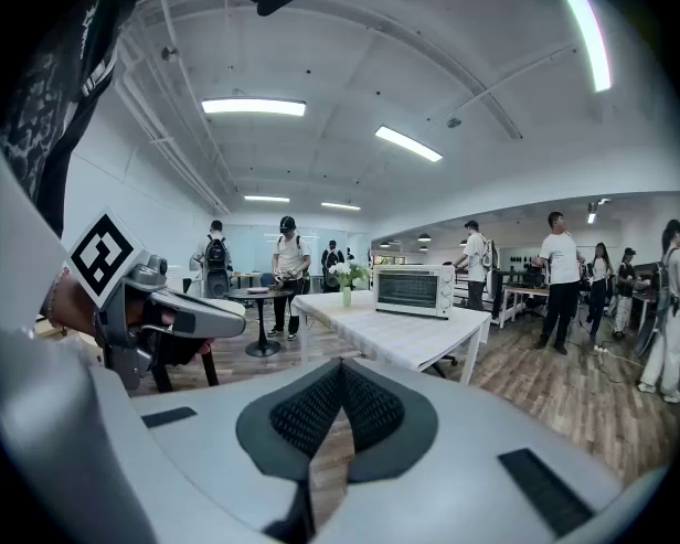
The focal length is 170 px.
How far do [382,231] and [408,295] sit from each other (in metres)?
5.416

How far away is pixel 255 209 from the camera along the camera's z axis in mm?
5391

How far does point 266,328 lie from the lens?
9.071 ft

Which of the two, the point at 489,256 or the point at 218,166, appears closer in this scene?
the point at 489,256

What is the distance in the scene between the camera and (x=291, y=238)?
246.2 centimetres

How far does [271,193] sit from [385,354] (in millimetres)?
6480

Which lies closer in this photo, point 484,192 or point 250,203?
point 484,192

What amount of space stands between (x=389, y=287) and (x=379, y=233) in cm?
547.8

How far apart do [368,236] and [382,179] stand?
2245 millimetres

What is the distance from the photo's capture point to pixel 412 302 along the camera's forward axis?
87.9 centimetres

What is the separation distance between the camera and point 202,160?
2843mm

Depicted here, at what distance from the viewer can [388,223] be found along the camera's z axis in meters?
5.662

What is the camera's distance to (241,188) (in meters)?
4.980

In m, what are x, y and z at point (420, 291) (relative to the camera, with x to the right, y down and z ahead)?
(0.434, 0.107, 0.851)

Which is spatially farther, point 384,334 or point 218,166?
point 218,166

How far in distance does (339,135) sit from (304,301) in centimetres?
388.1

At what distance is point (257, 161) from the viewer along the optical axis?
12.916ft

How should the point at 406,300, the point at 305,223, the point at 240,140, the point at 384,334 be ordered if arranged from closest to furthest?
the point at 384,334
the point at 406,300
the point at 240,140
the point at 305,223

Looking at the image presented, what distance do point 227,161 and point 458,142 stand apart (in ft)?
18.877

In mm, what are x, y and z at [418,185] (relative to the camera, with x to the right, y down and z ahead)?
(2298, -2536, 4322)

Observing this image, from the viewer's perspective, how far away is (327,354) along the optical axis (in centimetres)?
195.0

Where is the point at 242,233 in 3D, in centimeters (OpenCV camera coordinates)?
(-335.3, -133.7, 521.7)

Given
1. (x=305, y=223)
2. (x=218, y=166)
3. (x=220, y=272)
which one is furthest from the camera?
(x=305, y=223)
